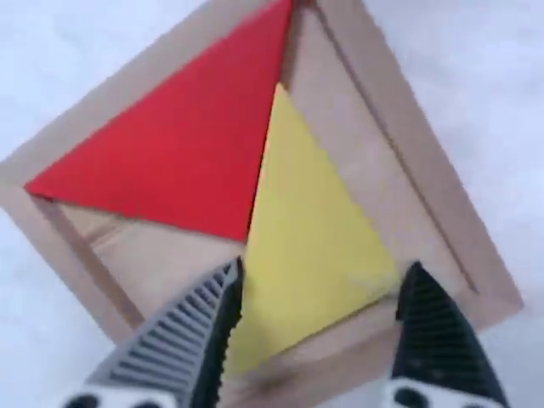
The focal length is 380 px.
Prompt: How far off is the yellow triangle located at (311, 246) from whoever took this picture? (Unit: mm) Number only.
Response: 116

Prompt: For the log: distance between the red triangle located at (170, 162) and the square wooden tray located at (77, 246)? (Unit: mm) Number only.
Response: 43

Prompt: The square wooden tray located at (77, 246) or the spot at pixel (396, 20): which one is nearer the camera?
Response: spot at pixel (396, 20)

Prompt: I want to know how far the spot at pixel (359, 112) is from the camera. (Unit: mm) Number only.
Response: 107

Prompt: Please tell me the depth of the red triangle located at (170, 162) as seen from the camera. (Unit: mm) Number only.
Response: 112

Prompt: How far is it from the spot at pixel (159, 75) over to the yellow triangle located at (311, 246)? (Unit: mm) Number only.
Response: 65

